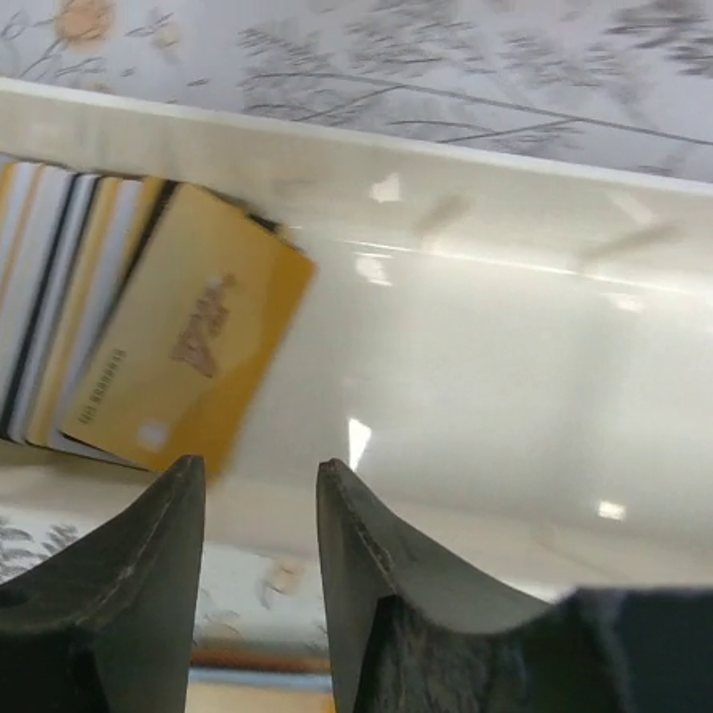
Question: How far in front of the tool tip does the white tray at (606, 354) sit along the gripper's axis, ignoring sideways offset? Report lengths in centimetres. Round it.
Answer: 8 cm

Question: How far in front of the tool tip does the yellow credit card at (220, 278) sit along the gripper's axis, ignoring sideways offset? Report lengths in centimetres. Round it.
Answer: 9 cm

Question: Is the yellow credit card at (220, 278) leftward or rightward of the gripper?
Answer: left

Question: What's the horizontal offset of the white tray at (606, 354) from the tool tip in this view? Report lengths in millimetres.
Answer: 116 mm right

